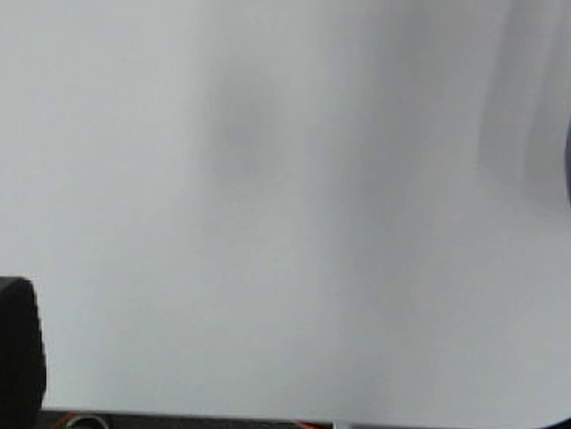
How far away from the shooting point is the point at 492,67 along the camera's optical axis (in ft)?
0.90

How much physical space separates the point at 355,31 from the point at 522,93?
6.6cm

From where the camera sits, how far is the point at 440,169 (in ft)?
0.94

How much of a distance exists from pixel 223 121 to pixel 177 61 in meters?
0.03

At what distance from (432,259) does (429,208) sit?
2.0 cm

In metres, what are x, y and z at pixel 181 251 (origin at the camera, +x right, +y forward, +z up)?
(-0.040, 0.306, -0.014)

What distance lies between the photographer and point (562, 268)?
0.956 ft

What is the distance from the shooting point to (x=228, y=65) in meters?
0.28

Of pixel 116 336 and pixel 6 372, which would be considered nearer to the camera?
pixel 6 372

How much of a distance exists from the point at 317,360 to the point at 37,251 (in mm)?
118

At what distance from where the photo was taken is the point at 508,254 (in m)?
0.29

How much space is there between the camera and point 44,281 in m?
0.32

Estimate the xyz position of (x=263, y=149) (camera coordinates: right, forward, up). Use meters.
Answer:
(-0.008, 0.291, 0.025)

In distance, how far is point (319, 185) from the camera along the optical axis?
11.54 inches

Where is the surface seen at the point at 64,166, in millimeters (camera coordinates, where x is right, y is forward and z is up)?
(-85, 302, 19)

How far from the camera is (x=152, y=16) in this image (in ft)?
0.93

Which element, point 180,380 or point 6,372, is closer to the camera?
point 6,372

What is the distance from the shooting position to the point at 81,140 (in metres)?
0.30

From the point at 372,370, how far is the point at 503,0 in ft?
0.50

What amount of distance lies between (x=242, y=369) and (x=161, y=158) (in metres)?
0.09
